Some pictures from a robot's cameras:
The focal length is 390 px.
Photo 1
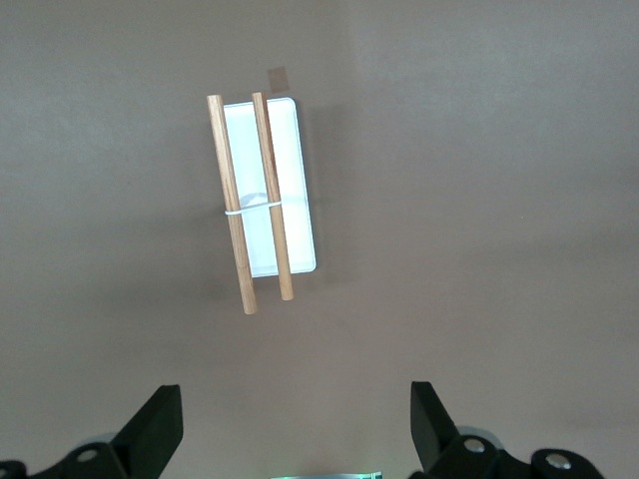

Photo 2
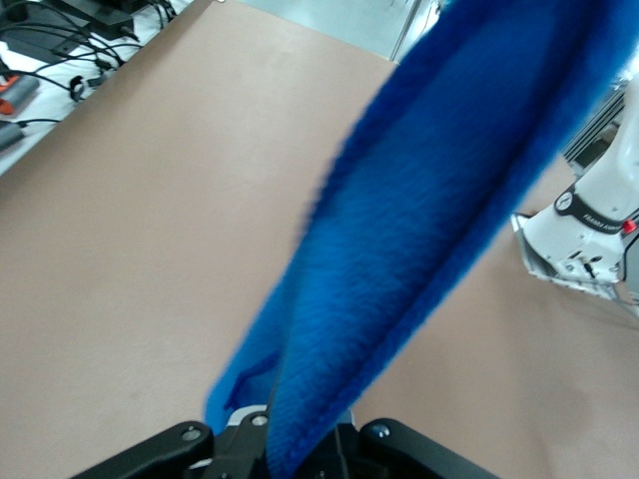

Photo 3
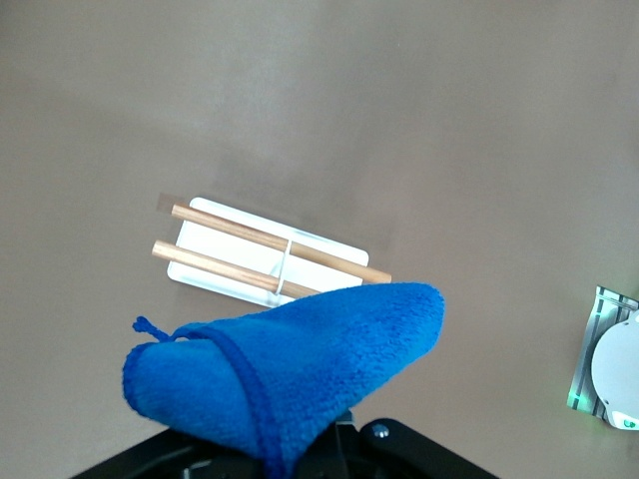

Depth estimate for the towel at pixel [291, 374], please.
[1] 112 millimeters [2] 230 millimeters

[1]

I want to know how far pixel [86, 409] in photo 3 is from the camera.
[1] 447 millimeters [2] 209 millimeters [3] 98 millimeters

[1]

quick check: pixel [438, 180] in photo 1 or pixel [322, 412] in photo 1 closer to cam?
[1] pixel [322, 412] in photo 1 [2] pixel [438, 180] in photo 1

[2]

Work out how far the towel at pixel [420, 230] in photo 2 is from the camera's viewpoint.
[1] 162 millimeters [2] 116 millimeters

[2]

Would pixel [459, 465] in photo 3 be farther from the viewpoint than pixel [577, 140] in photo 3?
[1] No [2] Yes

[1]

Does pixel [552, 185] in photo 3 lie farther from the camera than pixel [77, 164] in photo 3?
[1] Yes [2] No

[1]

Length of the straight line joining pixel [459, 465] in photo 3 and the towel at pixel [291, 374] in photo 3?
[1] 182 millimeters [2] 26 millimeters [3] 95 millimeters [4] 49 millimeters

[4]

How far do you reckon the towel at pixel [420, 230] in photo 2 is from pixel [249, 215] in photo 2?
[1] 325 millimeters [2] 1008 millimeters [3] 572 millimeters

[3]

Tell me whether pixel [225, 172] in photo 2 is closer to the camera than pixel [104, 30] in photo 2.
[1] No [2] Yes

[2]

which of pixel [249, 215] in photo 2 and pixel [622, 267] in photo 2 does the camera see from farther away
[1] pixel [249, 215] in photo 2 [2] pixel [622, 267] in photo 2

[2]

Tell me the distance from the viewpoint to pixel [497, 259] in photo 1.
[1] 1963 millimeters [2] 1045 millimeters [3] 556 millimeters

[3]

